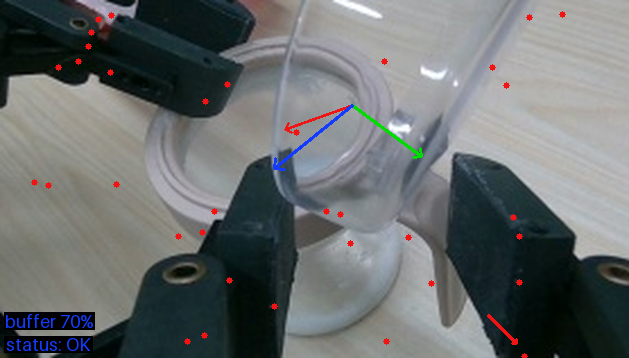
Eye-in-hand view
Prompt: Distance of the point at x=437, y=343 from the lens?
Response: 196 millimeters

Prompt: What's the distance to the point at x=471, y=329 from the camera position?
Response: 196 millimeters

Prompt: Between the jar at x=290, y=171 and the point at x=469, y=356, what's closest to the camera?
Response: the jar at x=290, y=171

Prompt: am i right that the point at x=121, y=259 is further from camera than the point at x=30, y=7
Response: yes

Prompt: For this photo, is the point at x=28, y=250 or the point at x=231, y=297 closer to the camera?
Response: the point at x=231, y=297

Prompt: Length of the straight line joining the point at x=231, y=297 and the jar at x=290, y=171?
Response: 24 millimeters

